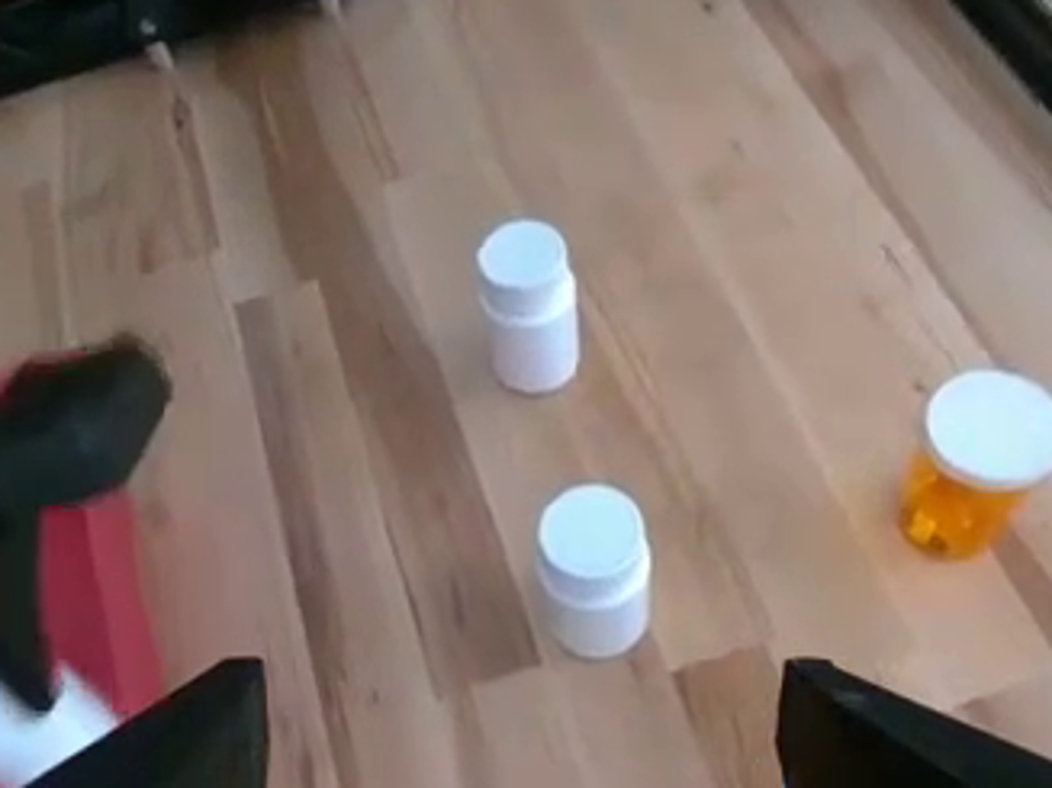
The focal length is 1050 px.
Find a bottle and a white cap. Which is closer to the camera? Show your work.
Bottle: pixel (526, 258), depth: about 41.5 cm
White cap: pixel (995, 426), depth: about 35.3 cm
Comparison: 35.3 < 41.5
Answer: white cap
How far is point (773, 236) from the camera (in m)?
0.49
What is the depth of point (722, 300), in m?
0.48
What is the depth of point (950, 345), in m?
0.45
